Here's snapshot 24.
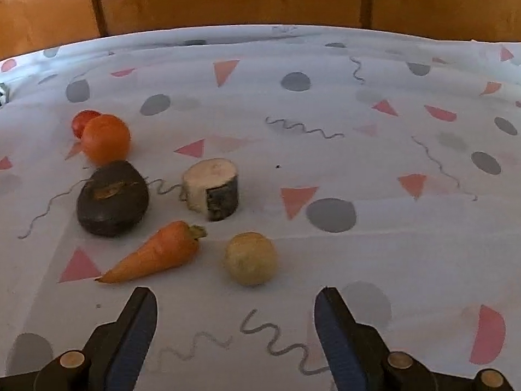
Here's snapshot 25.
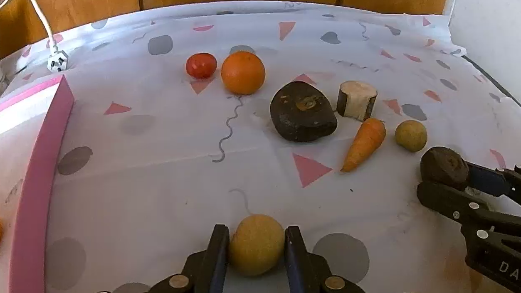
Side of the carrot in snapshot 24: left.
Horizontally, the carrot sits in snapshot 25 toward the right.
